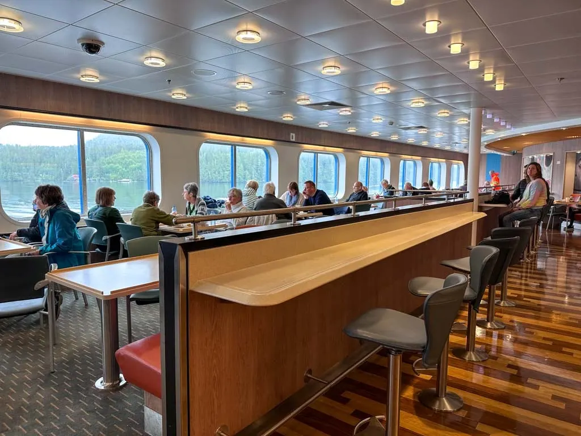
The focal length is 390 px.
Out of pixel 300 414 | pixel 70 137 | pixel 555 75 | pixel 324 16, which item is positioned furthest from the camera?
pixel 70 137

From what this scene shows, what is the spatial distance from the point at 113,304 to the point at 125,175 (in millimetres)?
5199

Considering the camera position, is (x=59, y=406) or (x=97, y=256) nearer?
(x=59, y=406)

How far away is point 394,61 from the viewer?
15.3 ft

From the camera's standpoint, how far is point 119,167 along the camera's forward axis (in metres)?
7.29

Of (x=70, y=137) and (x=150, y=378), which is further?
(x=70, y=137)

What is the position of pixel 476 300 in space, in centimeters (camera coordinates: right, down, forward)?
(132, 58, 279)

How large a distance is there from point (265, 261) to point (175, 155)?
20.0ft

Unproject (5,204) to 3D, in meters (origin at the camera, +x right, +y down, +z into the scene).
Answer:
(-4.21, -0.20, 5.80)

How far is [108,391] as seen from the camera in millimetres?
2727

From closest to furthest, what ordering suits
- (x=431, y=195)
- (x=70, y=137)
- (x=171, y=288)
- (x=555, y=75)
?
1. (x=171, y=288)
2. (x=431, y=195)
3. (x=555, y=75)
4. (x=70, y=137)

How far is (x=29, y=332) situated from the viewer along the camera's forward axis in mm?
3791

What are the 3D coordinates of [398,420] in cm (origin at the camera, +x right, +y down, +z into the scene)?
(56, 106, 205)

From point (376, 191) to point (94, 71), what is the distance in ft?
40.8

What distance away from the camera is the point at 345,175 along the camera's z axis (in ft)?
43.0

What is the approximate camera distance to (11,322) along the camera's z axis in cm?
408

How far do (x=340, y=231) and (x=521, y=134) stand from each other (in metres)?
10.7

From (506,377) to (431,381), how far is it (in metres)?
0.58

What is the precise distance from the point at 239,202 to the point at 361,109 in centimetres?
390

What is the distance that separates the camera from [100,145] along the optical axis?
274 inches

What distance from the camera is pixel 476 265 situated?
281cm

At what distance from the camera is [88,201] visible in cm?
682

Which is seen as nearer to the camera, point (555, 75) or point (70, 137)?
point (555, 75)
